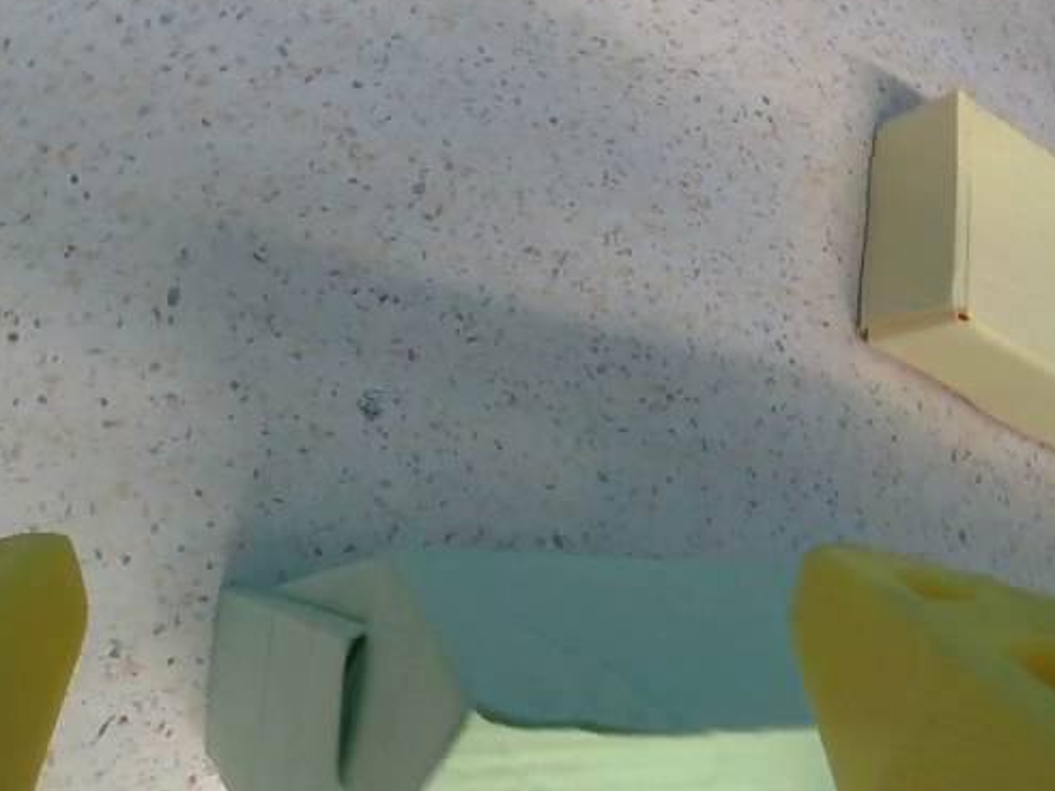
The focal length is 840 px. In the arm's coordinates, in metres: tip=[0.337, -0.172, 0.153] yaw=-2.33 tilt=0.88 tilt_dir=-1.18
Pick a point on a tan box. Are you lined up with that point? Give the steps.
Tan box: at (987, 289)
Going straight down, the gripper lands at: (197, 561)
Error right in the image ≈ 0.271 m
Error up in the image ≈ 0.095 m
Image right, in the arm's axes = (cos(yaw), sin(yaw)) = (cos(-2.33), sin(-2.33)) = (-0.688, -0.725)
Image up, in the arm's axes = (-sin(yaw), cos(yaw)) = (0.725, -0.688)
Move = error right × image right + error up × image up = 0.271 × (-0.688, -0.725) + 0.095 × (0.725, -0.688) = (-0.118, -0.262) m
New position = tip + move = (0.337, -0.172) + (-0.118, -0.262) = (0.219, -0.434) m
Distance to move = √((-0.118)² + (-0.262)²) = 0.287 m
Lined up (within 0.02 m)? 0.287 ≥ 0.02, so no
